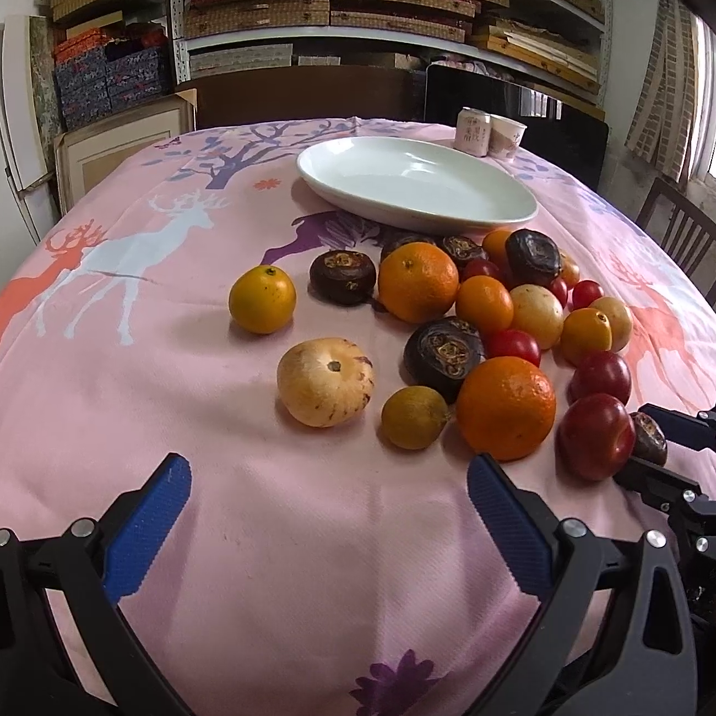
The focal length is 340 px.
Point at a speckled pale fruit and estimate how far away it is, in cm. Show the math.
Pixel: (325, 376)
Endpoints: (277, 387), (373, 377)
Apparent size = √((373 − 277)² + (387 − 377)²) = 97 px
Actual size ≈ 4.0 cm
Depth = focal length × actual size ÷ apparent size = 340 × 4.0 ÷ 97 = 14.0 cm
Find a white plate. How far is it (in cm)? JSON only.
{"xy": [411, 185], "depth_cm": 33.7}
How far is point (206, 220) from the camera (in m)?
0.282
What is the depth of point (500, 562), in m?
0.095
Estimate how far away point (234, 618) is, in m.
0.089
